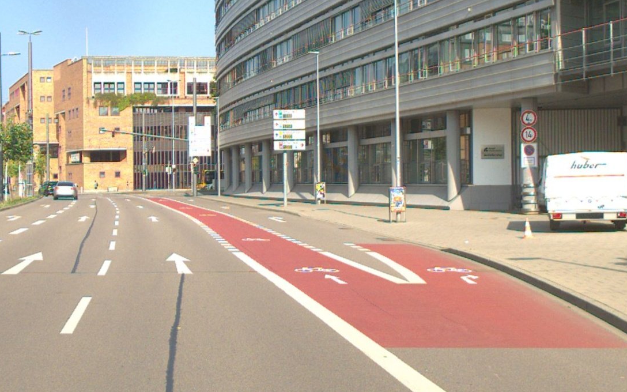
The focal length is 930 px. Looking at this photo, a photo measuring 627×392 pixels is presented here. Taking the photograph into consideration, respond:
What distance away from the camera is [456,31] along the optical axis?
40.4 metres

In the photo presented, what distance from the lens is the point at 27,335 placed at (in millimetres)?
9120

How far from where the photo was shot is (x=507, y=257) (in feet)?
60.4

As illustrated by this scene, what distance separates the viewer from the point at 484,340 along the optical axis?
9.40 meters

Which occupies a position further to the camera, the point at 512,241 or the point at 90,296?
the point at 512,241

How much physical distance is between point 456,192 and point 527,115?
6.57 m

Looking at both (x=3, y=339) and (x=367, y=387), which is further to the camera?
(x=3, y=339)

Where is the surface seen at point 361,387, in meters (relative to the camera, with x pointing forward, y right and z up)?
(7.14, 0.36, -1.38)

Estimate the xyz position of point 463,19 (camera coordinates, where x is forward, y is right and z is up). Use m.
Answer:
(39.94, 6.33, 7.17)

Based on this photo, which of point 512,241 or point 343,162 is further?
point 343,162

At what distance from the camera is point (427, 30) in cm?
4283

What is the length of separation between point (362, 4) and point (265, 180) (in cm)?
2306

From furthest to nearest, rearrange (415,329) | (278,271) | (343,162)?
(343,162)
(278,271)
(415,329)

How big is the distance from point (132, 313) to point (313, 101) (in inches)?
1876

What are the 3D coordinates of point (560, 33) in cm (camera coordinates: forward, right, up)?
(3363, 874, 551)

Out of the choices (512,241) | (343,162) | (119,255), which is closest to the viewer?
(119,255)

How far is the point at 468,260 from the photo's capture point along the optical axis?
19415mm

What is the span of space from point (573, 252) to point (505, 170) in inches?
916

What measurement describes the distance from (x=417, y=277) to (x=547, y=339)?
6121mm

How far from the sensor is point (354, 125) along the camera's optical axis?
53.6m

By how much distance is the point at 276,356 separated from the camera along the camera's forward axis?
828 centimetres

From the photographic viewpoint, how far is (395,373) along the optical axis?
25.4 ft

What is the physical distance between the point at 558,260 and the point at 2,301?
10.0m
